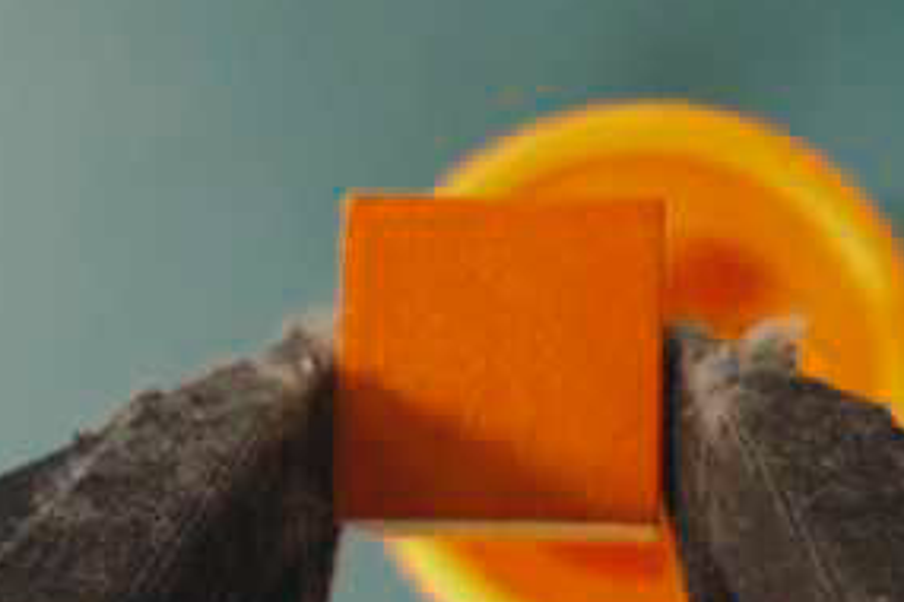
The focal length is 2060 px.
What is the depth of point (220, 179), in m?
0.274
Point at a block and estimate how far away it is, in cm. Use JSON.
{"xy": [496, 318], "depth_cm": 15.7}
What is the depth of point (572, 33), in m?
0.273
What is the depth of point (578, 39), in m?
0.273
